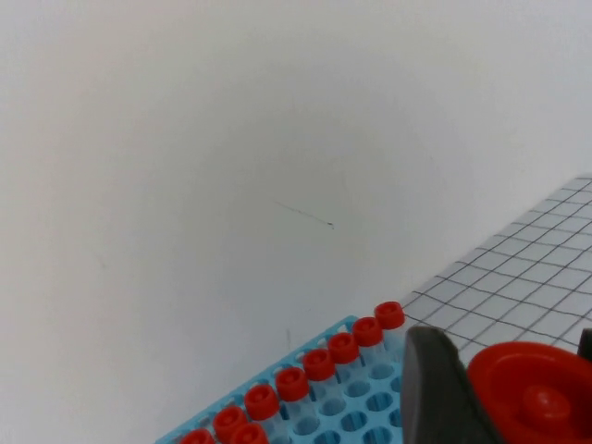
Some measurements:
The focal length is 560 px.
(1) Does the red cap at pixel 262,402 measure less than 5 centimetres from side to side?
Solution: yep
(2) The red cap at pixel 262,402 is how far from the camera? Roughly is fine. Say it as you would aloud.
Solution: forty-seven centimetres
